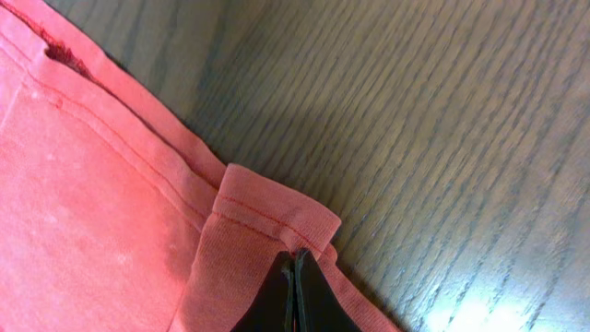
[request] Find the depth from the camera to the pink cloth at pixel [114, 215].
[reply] It's 5.4 in away.
